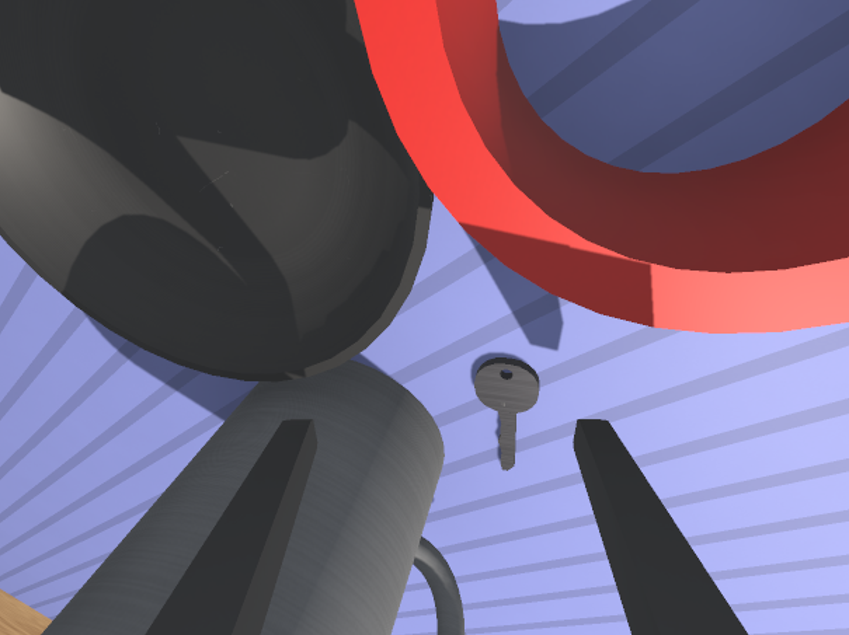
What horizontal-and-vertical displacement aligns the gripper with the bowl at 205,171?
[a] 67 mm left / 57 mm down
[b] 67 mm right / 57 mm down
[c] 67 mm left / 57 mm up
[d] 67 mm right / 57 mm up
c
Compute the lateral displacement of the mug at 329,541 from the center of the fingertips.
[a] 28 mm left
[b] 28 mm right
a
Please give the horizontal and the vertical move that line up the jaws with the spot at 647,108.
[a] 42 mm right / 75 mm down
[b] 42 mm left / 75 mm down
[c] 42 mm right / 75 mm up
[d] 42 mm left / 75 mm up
c
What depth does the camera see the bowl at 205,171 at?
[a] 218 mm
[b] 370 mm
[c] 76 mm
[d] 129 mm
d
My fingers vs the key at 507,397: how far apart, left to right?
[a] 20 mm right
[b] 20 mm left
a
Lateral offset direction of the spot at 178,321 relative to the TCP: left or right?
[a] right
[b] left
b
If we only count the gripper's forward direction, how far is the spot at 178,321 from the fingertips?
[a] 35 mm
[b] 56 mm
a
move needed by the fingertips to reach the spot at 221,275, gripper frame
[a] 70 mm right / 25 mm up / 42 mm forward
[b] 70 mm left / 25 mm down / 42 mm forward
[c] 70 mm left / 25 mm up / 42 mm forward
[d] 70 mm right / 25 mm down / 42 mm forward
c
